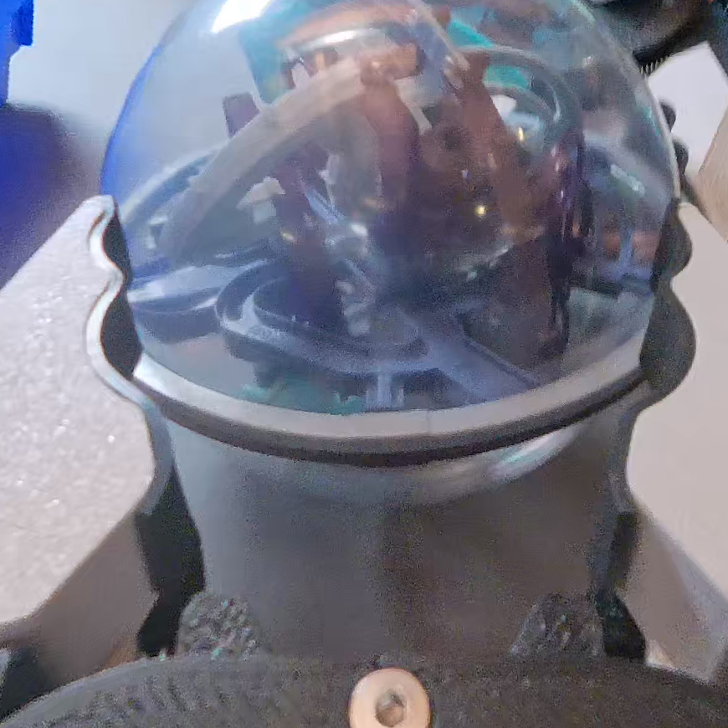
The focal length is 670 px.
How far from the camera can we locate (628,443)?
0.08 m

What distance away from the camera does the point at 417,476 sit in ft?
0.44

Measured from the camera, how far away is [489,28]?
5.28 inches

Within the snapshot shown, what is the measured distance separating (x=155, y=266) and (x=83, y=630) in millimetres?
75

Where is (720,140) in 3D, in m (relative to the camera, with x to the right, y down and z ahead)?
(0.107, -0.068, 0.188)

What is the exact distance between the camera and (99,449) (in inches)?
3.14

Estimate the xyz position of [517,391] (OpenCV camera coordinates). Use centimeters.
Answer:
(2.9, 0.4, 12.7)

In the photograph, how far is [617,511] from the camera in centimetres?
7.4

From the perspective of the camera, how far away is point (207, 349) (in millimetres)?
127

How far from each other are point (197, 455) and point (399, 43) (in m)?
0.14

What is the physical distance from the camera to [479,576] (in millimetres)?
211

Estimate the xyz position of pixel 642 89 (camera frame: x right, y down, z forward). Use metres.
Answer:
(0.062, -0.061, 0.138)

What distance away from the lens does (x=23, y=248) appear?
0.28 meters

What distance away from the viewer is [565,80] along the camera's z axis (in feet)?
0.44
